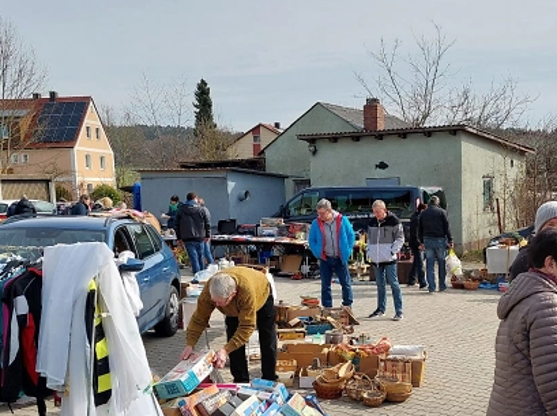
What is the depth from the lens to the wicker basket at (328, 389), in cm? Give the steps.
Edges: (312, 387), (344, 387)
Real size across the line of sight ~ 32.5 cm
Size in pixels = 344 - 312 = 32 px
Focal length ~ 720 px
Depth = focal length * real size / size in pixels = 720 * 32.5 / 32 = 731.2 cm
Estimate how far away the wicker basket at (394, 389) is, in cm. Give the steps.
Edges: (376, 378), (412, 386)
Real size across the line of sight ~ 37.1 cm
Size in pixels = sqrt((412 - 376)**2 + (386 - 378)**2) = 37 px
Depth = focal length * real size / size in pixels = 720 * 37.1 / 37 = 721.9 cm
